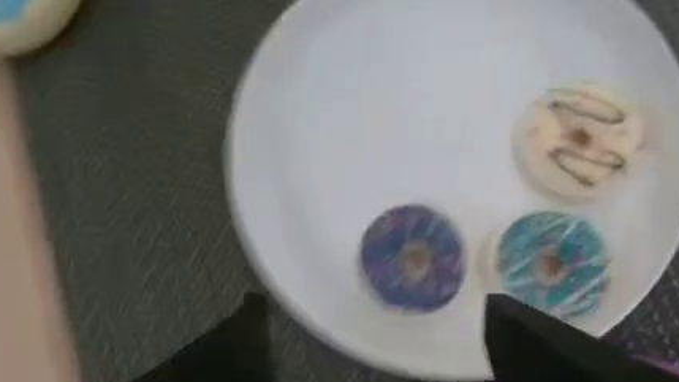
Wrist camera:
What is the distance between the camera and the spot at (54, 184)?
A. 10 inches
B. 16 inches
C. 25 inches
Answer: A.
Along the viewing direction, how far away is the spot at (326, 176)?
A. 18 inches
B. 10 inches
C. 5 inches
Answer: B.
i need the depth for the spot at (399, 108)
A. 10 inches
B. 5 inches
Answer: A.
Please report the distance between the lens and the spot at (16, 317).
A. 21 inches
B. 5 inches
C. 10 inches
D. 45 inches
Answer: C.
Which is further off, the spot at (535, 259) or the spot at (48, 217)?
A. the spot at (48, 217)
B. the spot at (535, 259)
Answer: A.
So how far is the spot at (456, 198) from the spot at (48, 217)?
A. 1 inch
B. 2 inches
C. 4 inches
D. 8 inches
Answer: D.
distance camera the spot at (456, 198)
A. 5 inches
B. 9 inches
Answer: B.
